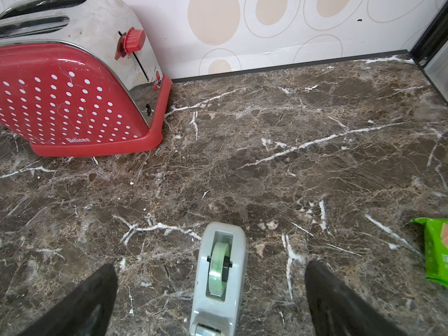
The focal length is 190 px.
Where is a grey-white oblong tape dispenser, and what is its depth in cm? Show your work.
Position in the image: (223, 253)
Endpoints: (196, 277), (243, 283)
Apparent size = sqrt((243 - 196)**2 + (283 - 277)**2) = 47 px
True size ~ 5.4 cm
Distance = focal length * true size / apparent size = 190 * 5.4 / 47 = 21.8 cm
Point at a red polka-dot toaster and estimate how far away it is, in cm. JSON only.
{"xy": [59, 69], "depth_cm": 23.4}
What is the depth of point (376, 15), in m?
0.370
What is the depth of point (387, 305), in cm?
21.6
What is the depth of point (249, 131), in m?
0.359
